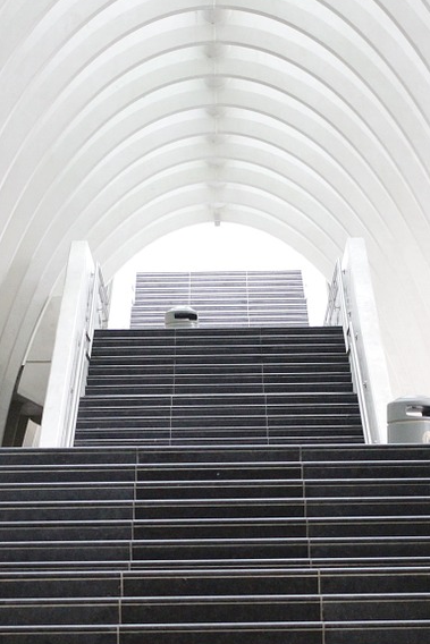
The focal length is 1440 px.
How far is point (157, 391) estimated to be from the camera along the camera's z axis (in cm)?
1641

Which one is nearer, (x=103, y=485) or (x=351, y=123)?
(x=103, y=485)

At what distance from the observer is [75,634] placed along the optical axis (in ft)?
28.2

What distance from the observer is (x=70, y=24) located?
25.3m

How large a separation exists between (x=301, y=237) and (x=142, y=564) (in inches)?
1213

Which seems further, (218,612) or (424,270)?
(424,270)

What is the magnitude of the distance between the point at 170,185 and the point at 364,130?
9309 millimetres

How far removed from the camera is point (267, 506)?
1050cm

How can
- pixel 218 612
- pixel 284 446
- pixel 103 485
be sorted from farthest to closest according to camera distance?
pixel 284 446 → pixel 103 485 → pixel 218 612

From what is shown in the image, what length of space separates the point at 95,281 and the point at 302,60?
1136 cm

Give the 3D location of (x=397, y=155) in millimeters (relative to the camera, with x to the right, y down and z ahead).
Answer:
(3483, -3144, 28046)

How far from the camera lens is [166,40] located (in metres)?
30.0

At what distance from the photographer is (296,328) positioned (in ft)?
60.8

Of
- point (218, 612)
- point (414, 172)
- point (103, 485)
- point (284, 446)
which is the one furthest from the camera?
point (414, 172)

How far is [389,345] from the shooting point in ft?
118

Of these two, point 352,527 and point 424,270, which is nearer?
point 352,527

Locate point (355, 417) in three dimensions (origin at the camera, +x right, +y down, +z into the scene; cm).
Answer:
(152, 104, 1561)

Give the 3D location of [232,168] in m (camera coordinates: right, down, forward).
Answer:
(0.44, -3.99, 38.45)

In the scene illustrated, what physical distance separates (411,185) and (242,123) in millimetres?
8636

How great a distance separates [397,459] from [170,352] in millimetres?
6789

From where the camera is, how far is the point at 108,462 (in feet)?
38.1

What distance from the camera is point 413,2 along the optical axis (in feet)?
76.6

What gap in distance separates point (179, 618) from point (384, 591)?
1371 mm
